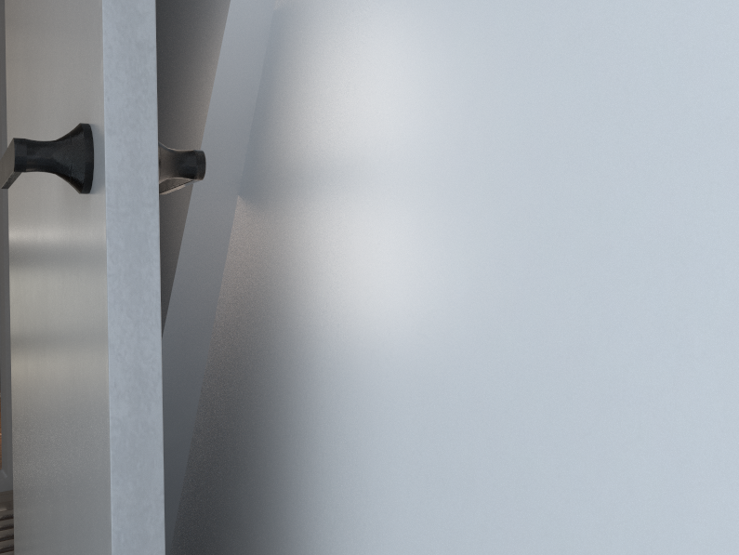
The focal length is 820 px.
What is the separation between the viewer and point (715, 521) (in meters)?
0.35

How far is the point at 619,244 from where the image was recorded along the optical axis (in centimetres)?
40

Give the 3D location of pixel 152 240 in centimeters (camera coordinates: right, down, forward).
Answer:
(-17, -3, 68)

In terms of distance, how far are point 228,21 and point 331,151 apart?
205mm

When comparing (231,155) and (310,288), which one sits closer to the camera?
(310,288)

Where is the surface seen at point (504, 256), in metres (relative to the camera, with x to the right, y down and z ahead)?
(0.08, -0.01, 0.49)

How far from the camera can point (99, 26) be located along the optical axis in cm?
67

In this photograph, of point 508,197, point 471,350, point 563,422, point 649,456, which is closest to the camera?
point 649,456

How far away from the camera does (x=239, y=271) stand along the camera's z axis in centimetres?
95

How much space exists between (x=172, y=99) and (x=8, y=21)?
63cm

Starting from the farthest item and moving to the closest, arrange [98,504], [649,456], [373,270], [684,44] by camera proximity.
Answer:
[98,504] → [373,270] → [649,456] → [684,44]

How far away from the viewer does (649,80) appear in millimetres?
377

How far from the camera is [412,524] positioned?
60 cm

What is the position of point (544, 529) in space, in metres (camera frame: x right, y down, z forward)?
(0.10, 0.14, 0.46)

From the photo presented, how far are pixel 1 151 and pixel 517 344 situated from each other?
11.4ft

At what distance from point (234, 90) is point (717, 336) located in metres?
0.64

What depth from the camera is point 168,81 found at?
98 centimetres

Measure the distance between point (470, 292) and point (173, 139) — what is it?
56cm

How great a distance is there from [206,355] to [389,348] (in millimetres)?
505

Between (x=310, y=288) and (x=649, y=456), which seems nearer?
(x=649, y=456)

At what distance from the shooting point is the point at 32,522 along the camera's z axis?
121 cm

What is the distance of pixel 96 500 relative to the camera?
73cm

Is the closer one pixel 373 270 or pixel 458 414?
pixel 458 414
